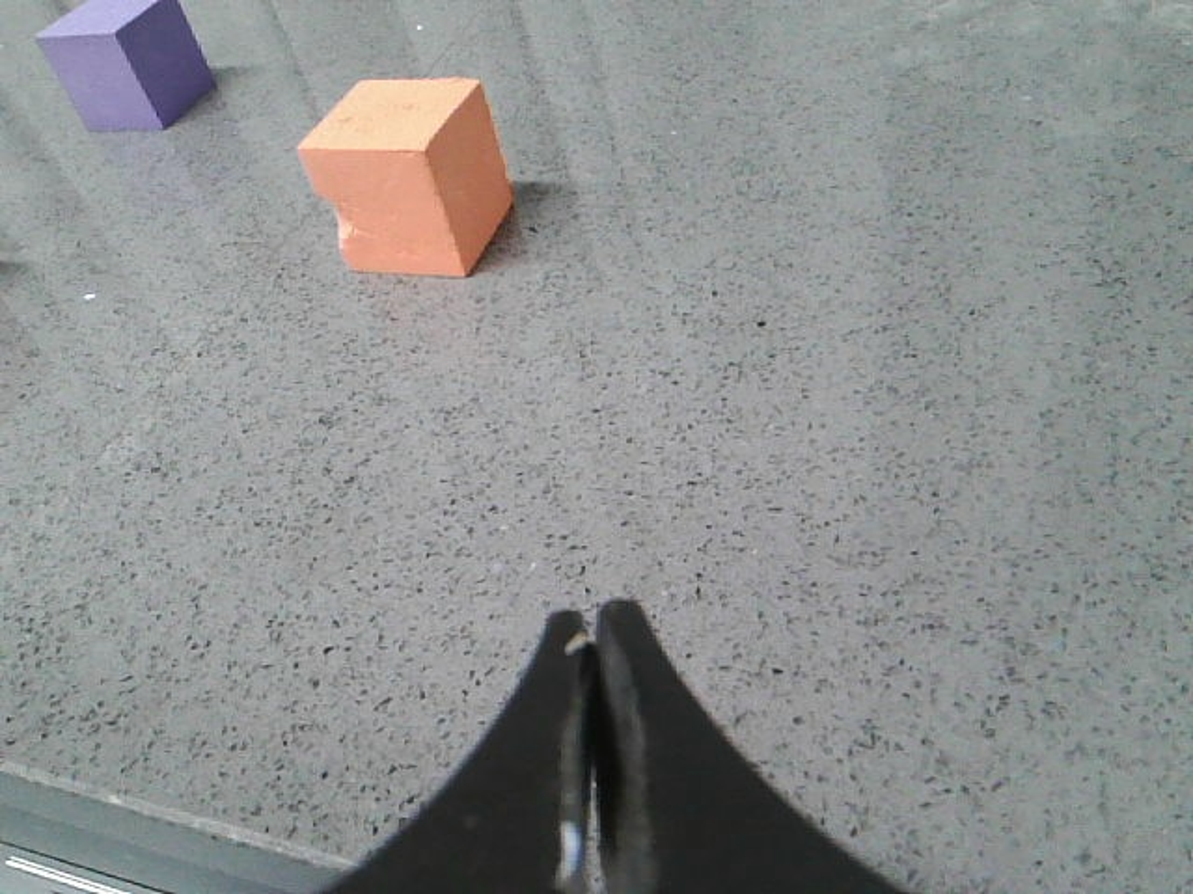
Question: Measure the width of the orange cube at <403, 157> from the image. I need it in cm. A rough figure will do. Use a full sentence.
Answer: The width across the orange cube at <403, 157> works out to 9 cm.

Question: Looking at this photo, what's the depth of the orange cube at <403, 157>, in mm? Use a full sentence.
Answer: From the lens, the orange cube at <403, 157> is about 361 mm away.

